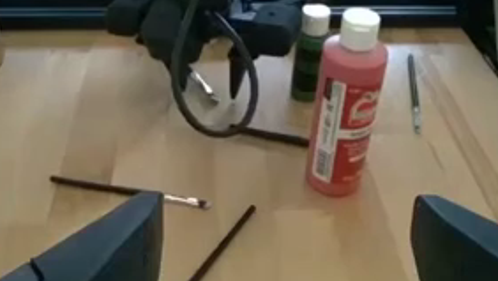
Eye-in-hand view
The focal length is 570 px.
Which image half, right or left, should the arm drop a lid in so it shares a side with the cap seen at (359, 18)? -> right
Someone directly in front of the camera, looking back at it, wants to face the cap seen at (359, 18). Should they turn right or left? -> left
